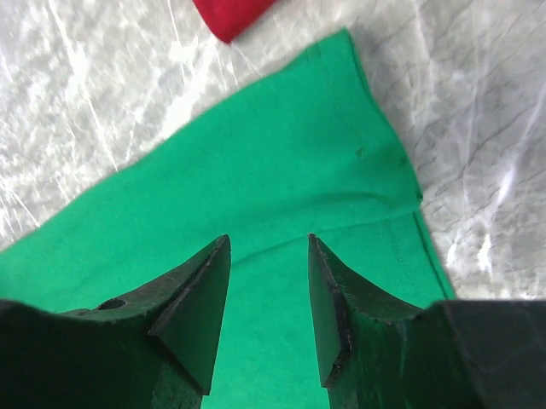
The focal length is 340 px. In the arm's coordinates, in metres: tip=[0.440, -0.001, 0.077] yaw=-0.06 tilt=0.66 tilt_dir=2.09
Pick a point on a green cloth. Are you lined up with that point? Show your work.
Green cloth: pixel (299, 157)
Spot straight below the gripper: (311, 203)
Error right in the image ≈ -0.008 m
Error up in the image ≈ 0.028 m
Image right, in the arm's axes = (cos(yaw), sin(yaw)) = (cos(-0.06), sin(-0.06)) = (0.998, -0.060)
Image up, in the arm's axes = (-sin(yaw), cos(yaw)) = (0.060, 0.998)
Move = error right × image right + error up × image up = -0.008 × (0.998, -0.060) + 0.028 × (0.060, 0.998) = (-0.006, 0.028) m
New position = tip + move = (0.440, -0.001) + (-0.006, 0.028) = (0.434, 0.027) m
Distance to move = √((-0.006)² + 0.028²) = 0.029 m
Lined up (within 0.02 m)? 0.029 ≥ 0.02, so no
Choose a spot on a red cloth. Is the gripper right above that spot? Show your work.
Red cloth: pixel (228, 17)
Spot straight below the gripper: (311, 203)
Error right in the image ≈ -0.040 m
Error up in the image ≈ 0.100 m
Image right, in the arm's axes = (cos(yaw), sin(yaw)) = (cos(-0.06), sin(-0.06)) = (0.998, -0.060)
Image up, in the arm's axes = (-sin(yaw), cos(yaw)) = (0.060, 0.998)
Move = error right × image right + error up × image up = -0.040 × (0.998, -0.060) + 0.100 × (0.060, 0.998) = (-0.034, 0.102) m
New position = tip + move = (0.440, -0.001) + (-0.034, 0.102) = (0.406, 0.101) m
Distance to move = √((-0.034)² + 0.102²) = 0.108 m
Lined up (within 0.02 m)? 0.108 ≥ 0.02, so no
